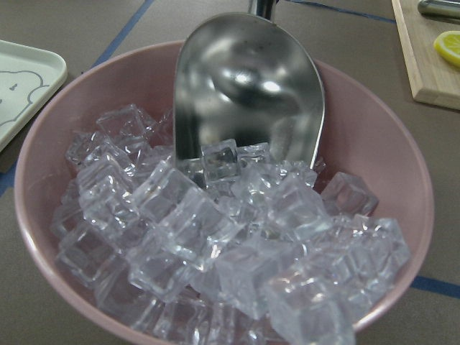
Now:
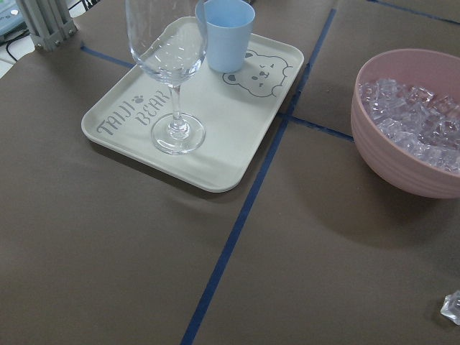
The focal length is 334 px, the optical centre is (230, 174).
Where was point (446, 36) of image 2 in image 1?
[306, 23]
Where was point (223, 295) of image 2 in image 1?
out of view
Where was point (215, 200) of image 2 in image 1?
out of view
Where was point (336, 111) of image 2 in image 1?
hidden
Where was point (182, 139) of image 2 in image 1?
out of view
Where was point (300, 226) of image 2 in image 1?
out of view
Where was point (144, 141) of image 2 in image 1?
out of view
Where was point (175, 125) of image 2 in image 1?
out of view
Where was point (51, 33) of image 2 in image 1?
out of view
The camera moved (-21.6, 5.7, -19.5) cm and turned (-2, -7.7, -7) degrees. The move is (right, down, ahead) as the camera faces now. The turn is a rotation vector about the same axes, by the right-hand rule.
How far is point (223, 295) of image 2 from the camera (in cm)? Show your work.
Match in image 1: out of view, so can't triangulate
Estimated depth ~ 32.8 cm
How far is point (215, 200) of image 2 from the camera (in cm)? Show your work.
Match in image 1: out of view, so can't triangulate
Estimated depth ~ 38.8 cm
